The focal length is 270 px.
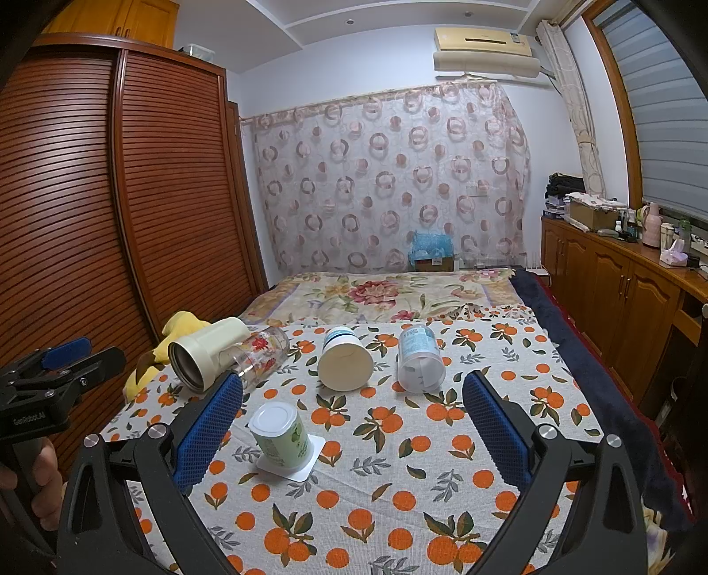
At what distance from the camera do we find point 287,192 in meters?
2.230

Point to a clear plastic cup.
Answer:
(419, 358)

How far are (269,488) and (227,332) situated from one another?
0.268m

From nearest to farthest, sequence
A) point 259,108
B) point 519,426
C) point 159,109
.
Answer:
point 519,426
point 159,109
point 259,108

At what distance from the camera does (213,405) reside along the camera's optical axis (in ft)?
0.275

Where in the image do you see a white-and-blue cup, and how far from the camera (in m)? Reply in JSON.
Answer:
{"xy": [345, 359], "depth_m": 0.333}

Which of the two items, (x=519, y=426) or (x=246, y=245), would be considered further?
(x=246, y=245)

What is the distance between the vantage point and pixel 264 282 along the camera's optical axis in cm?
243.6

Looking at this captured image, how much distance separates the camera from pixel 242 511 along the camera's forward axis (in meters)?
0.185

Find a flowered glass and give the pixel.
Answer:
(261,354)

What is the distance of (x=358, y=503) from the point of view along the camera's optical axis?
0.194m

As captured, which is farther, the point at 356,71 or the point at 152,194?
the point at 356,71

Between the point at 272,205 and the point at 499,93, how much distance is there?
2.213 metres

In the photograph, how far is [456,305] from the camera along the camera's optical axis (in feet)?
3.575

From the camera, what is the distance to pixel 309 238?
2356 mm

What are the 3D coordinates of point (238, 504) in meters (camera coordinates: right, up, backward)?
(-0.113, -0.203, -0.193)

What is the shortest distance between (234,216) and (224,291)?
0.422 m

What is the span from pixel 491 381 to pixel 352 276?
1.366 m

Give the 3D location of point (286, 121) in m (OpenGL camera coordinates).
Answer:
(-0.582, 1.533, -1.966)

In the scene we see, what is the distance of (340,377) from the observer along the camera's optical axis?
1.108 ft

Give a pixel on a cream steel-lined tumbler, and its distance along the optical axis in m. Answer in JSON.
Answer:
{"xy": [205, 351], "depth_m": 0.354}
